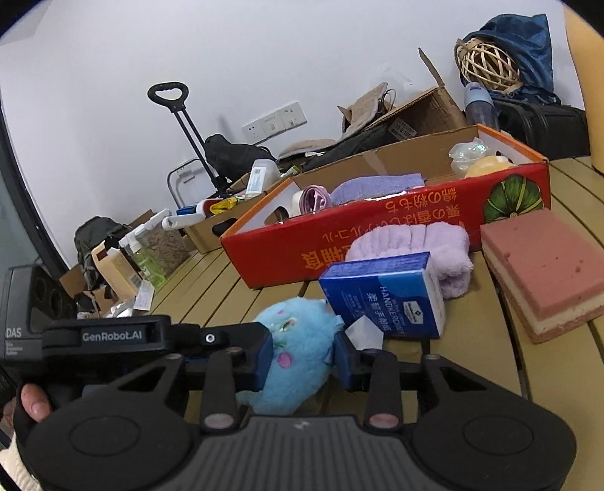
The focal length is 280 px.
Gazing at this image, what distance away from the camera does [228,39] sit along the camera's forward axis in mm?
767

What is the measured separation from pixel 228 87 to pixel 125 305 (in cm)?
89.0

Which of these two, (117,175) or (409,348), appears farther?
(117,175)

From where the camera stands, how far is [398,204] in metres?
0.207

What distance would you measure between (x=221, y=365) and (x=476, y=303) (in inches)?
6.70

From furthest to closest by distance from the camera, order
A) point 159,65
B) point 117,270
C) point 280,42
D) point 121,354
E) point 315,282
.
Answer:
point 159,65
point 280,42
point 117,270
point 315,282
point 121,354

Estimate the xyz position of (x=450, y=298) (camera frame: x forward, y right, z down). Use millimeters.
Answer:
(182, 106, 18)

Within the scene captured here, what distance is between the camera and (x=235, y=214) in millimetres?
486

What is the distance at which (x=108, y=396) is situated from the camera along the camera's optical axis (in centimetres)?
5.6

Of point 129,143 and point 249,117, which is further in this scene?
point 129,143

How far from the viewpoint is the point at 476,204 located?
0.601 ft

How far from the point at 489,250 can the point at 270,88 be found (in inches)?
39.13

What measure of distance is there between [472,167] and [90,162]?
1929 mm

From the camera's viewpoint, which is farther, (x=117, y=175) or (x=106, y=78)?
(x=117, y=175)

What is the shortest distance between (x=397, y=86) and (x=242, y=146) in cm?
54.0

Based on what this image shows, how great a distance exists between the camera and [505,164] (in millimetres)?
205

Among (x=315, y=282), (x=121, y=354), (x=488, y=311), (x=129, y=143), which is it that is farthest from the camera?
(x=129, y=143)

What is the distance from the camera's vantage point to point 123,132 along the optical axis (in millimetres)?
1119

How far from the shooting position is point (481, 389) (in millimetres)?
65

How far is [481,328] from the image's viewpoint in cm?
15.1

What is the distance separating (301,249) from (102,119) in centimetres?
163.0

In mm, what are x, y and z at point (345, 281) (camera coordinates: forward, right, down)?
(172, 26, 5)

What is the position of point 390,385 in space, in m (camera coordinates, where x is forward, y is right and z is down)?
(0.074, 0.025, 0.032)
